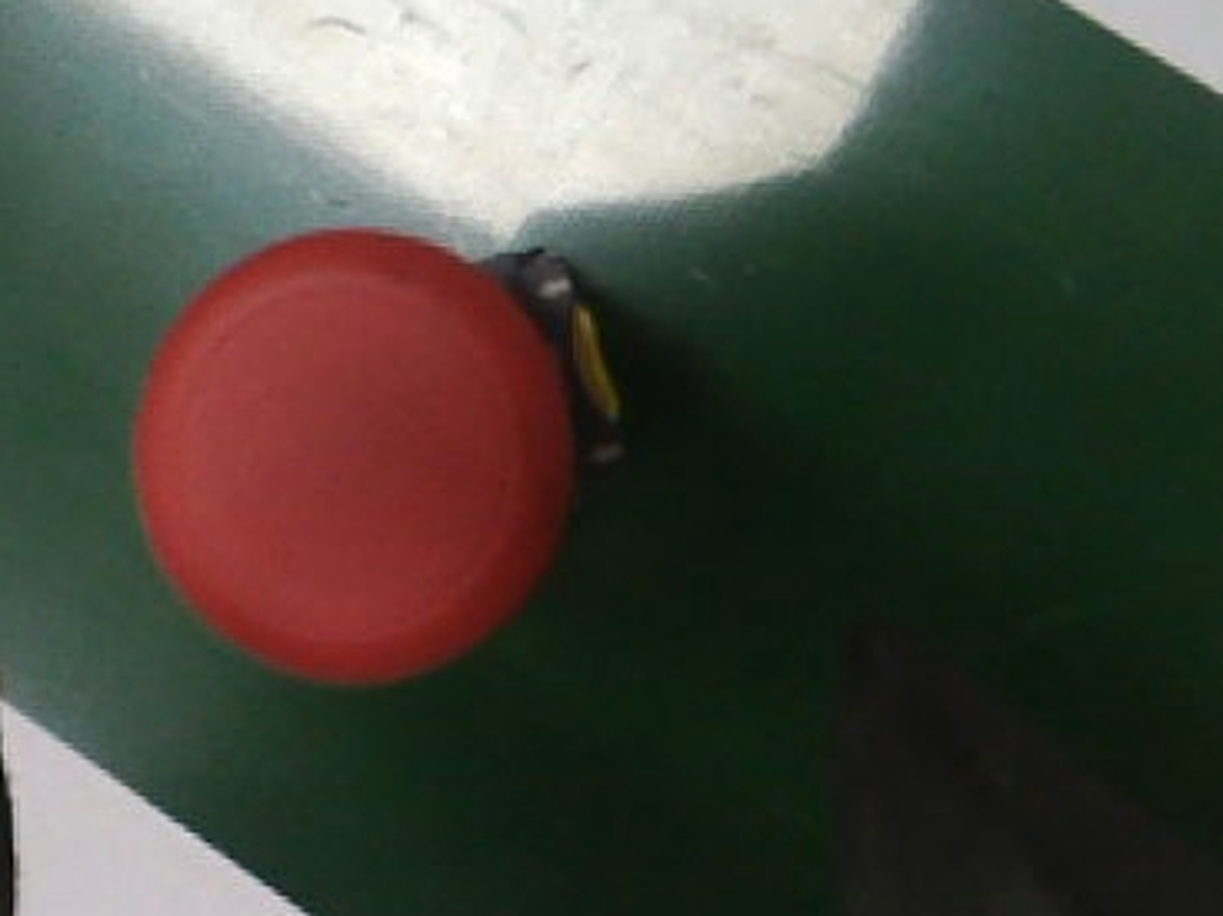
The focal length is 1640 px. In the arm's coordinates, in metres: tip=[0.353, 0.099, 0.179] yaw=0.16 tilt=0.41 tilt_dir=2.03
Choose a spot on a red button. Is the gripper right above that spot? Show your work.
Red button: pixel (358, 444)
Where the gripper would land: (541, 591)
Offset right in the image ≈ -0.009 m
Offset up in the image ≈ 0.023 m
Image right, in the arm's axes = (cos(yaw), sin(yaw)) = (cos(0.16), sin(0.16)) = (0.987, 0.159)
Image up, in the arm's axes = (-sin(yaw), cos(yaw)) = (-0.159, 0.987)
Move = offset right * image right + offset up * image up = -0.009 * (0.987, 0.159) + 0.023 * (-0.159, 0.987) = (-0.013, 0.021) m
New position = tip + move = (0.353, 0.099) + (-0.013, 0.021) = (0.340, 0.120) m
Distance to move = sqrt((-0.013)^2 + 0.021^2) = 0.025 m
Lined up (within 0.02 m)? 0.025 >= 0.02, so no
